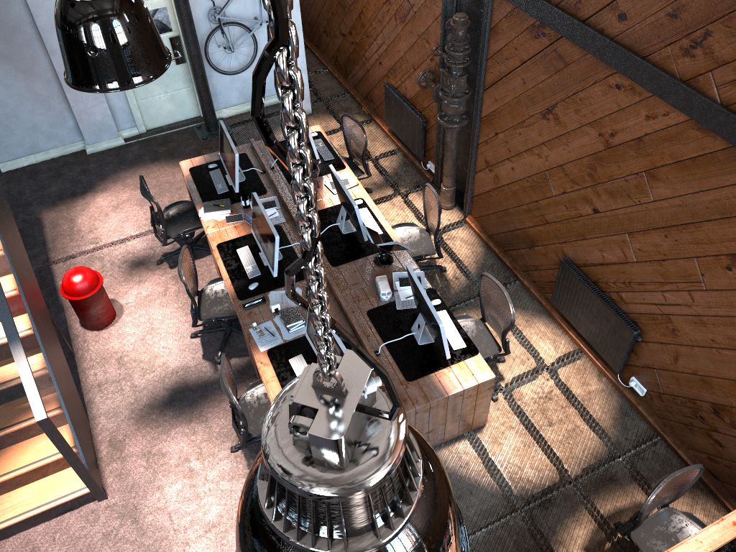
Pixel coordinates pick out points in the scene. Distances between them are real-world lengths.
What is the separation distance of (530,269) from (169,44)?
18.4ft

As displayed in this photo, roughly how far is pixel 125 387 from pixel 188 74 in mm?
4810

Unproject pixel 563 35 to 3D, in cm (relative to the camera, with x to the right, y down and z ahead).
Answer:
(153, -188, 497)

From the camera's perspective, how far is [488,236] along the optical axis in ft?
23.9

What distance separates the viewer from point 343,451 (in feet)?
2.59

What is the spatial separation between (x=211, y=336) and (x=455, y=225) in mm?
3094

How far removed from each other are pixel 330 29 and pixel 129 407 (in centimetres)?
645

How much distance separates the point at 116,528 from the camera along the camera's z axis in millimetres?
5164

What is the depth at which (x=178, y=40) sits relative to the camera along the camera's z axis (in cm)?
854

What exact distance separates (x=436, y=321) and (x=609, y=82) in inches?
87.0

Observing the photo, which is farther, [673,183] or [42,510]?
[42,510]

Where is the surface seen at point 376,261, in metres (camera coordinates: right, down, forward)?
(0.08, -0.14, 6.11)

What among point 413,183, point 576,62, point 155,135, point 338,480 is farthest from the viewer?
point 155,135

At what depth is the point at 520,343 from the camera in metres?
6.33

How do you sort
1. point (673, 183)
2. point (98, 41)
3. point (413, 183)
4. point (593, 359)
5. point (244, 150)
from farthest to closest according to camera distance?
point (413, 183) > point (244, 150) > point (593, 359) > point (673, 183) > point (98, 41)

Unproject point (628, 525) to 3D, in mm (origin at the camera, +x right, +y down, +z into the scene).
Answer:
(1812, 1737, 4433)

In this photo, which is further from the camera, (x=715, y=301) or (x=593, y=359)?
(x=593, y=359)

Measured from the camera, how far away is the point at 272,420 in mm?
879

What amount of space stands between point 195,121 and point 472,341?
5.88 m

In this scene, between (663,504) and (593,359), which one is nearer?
(663,504)

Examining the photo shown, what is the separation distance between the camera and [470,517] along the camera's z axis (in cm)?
514

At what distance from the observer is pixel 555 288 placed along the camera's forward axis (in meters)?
6.24

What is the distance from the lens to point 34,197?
821 cm
